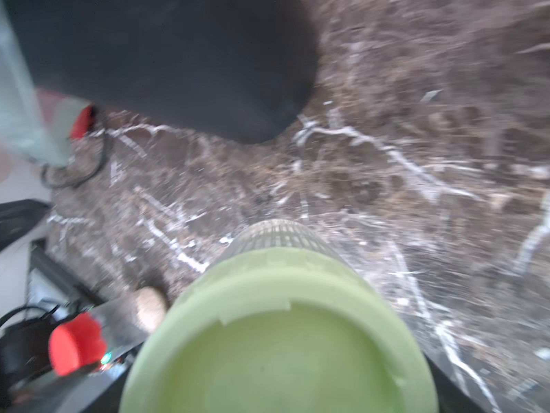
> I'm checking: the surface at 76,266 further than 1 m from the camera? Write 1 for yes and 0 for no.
0
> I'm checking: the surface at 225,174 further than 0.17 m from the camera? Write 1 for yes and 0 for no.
1
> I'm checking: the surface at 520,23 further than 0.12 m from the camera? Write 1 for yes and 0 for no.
1
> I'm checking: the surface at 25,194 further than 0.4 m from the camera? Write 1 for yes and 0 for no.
1
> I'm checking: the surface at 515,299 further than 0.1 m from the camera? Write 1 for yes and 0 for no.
1
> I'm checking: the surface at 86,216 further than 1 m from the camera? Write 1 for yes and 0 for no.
0
